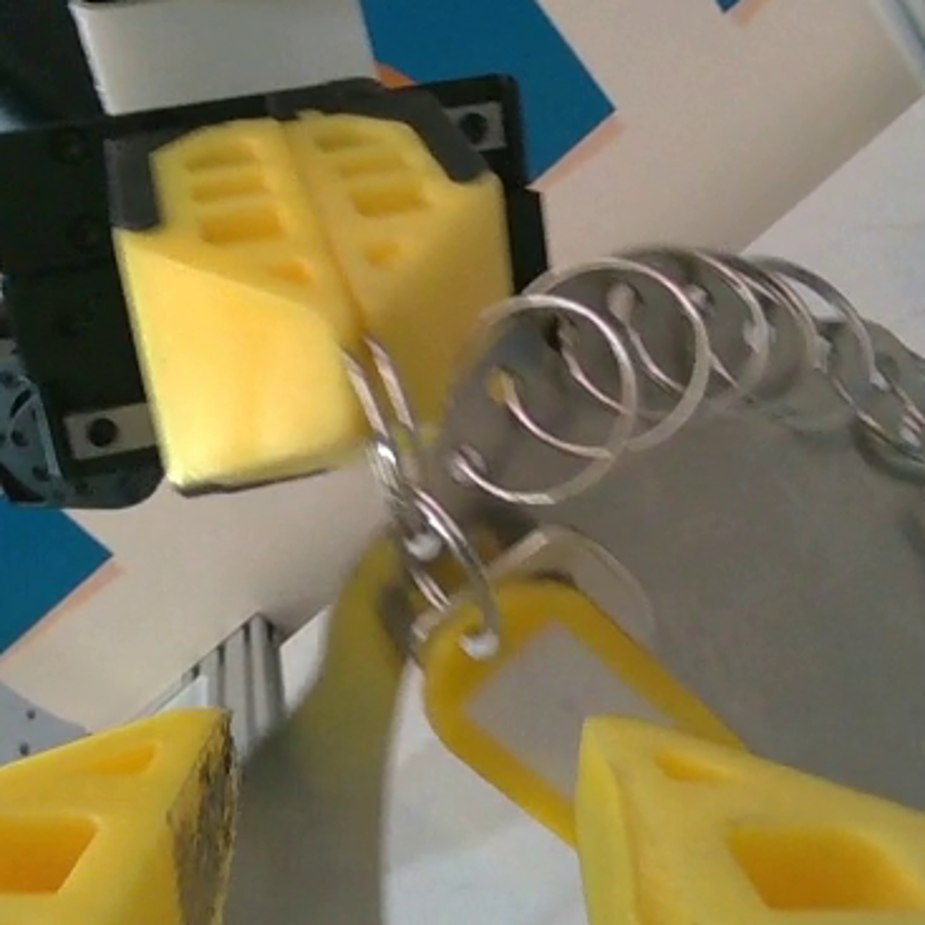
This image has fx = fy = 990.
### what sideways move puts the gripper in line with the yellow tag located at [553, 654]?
right: 1.7 cm

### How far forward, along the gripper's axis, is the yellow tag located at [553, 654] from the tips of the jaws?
1.9 cm

